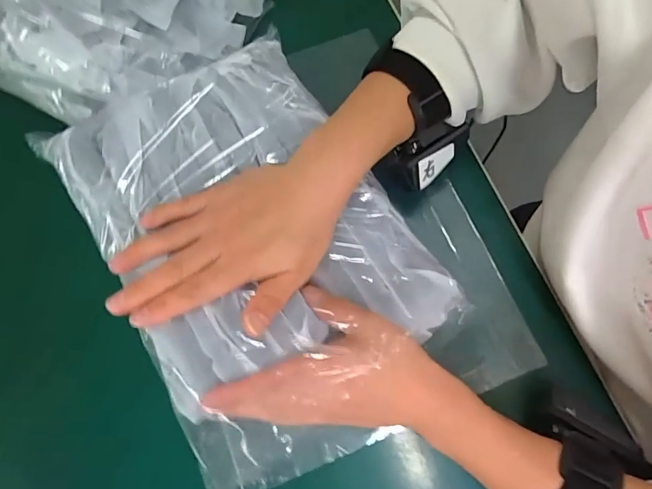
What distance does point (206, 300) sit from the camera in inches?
11.79

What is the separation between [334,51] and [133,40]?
0.616 ft

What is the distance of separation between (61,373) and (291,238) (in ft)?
0.83

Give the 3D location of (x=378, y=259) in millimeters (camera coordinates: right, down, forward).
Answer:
(40, 11, 331)

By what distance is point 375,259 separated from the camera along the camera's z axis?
0.33 meters

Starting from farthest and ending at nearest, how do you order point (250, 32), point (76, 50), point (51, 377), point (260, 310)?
point (250, 32) → point (51, 377) → point (76, 50) → point (260, 310)

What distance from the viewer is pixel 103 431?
0.41m

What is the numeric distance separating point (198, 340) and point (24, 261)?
0.683 ft

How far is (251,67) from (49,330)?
28.6 centimetres

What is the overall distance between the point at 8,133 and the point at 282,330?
292mm

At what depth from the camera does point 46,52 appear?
1.048 ft

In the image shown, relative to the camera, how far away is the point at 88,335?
40.6 cm

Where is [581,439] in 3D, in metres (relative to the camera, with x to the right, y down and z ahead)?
(0.170, 0.130, 0.285)

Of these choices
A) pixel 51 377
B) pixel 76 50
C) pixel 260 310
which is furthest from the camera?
pixel 51 377

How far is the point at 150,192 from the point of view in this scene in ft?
1.07

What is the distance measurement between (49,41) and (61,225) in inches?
6.05

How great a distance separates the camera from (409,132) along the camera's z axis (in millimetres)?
319

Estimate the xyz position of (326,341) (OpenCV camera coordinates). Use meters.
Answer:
(0.001, 0.068, 0.304)

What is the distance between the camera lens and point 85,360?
40.0 cm

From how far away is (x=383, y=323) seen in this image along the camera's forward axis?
0.30 metres

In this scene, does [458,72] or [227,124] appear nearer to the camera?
[458,72]

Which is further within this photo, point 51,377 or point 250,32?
point 250,32
